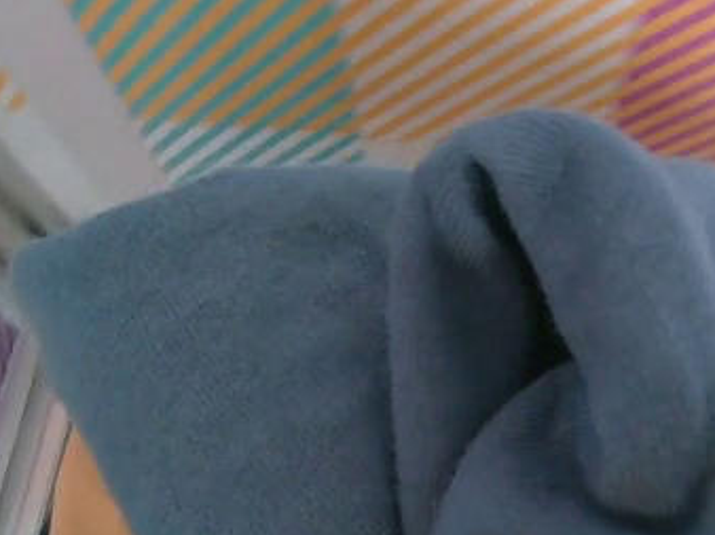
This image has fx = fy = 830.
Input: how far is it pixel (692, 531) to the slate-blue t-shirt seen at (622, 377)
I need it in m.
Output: 0.015
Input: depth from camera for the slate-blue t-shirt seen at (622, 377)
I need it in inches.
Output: 2.6
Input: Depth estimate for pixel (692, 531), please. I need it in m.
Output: 0.065
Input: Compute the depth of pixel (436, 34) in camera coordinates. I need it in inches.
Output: 10.3
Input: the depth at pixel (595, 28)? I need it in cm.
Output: 24.6
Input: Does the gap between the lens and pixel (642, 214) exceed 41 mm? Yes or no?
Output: Yes.
